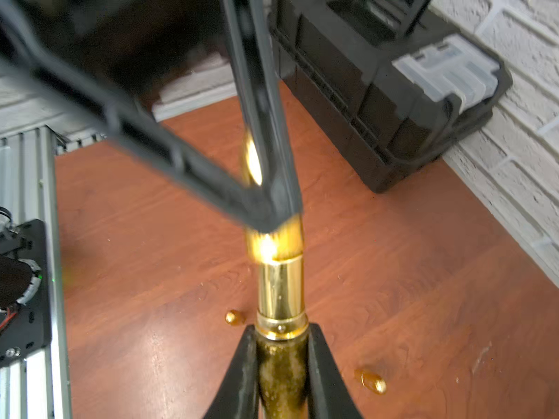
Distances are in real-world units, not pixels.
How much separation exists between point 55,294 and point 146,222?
0.511ft

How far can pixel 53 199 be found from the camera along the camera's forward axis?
0.44 metres

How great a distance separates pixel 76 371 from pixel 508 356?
602 mm

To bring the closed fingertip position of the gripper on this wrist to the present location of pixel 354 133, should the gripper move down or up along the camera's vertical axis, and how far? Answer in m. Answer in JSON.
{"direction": "up", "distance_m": 0.169}

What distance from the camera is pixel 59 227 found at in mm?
419

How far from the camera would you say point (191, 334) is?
1.137ft

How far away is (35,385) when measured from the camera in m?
0.33

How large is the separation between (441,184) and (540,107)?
163 millimetres

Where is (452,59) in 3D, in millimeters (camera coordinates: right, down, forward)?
(238, -192, 312)

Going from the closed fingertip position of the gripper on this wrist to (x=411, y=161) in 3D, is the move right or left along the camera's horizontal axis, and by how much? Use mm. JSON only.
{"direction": "right", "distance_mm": 188}

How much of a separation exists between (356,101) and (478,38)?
23.6cm

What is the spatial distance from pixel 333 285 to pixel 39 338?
0.42 metres

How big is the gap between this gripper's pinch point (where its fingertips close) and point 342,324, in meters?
0.29

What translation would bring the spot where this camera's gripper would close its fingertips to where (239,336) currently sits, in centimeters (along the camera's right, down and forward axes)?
(-6.1, 12.1, 24.8)

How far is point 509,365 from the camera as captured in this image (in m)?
0.32

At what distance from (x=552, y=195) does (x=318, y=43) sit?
0.43 meters

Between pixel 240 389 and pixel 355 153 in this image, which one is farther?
pixel 355 153

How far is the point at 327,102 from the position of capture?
42.2cm

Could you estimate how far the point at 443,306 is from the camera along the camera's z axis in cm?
35.3

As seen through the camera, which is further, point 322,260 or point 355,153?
point 355,153

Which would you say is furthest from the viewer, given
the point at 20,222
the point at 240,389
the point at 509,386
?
the point at 20,222

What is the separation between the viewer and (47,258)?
0.39 m

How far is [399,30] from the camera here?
13.42 inches

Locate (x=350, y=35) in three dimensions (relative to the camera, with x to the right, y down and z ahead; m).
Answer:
(0.107, -0.243, 0.345)

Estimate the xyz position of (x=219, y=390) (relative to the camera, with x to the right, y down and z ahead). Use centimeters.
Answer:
(-1.6, 4.6, 6.5)

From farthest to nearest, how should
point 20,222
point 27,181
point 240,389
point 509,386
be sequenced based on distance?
point 27,181, point 20,222, point 509,386, point 240,389
